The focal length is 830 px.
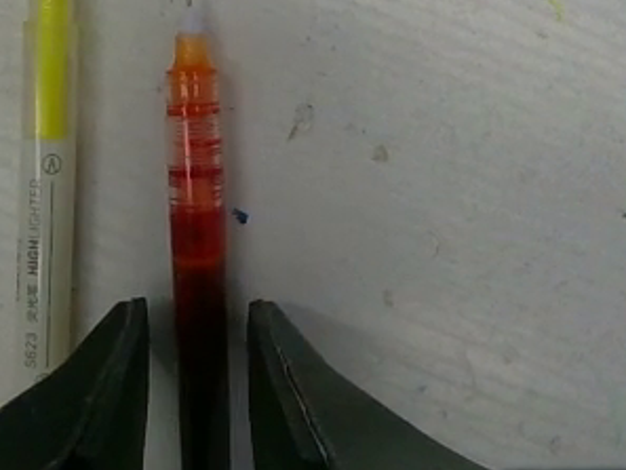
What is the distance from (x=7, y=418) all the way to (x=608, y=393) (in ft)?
0.363

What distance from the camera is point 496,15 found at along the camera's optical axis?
14.3cm

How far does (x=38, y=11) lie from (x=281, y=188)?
2.06 inches

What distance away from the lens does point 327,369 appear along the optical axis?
0.113 meters

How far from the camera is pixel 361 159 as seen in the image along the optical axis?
0.148 m

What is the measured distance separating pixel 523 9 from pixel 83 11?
76mm

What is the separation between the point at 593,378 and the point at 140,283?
8.3cm

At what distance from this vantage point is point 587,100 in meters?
0.147

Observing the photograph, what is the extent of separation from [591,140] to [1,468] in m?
0.112

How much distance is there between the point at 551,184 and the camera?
15.0cm

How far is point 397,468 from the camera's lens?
0.081 m

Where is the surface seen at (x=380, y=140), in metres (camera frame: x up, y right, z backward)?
(0.017, 0.011, -0.147)

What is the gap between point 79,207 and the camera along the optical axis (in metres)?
0.149

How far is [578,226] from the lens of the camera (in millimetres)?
152

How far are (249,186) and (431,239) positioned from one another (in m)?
0.033

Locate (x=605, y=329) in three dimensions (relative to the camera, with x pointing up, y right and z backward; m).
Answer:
(-0.016, 0.051, -0.156)

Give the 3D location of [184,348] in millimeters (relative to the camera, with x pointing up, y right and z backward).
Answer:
(-20, -23, -149)

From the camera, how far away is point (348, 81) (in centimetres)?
14.5
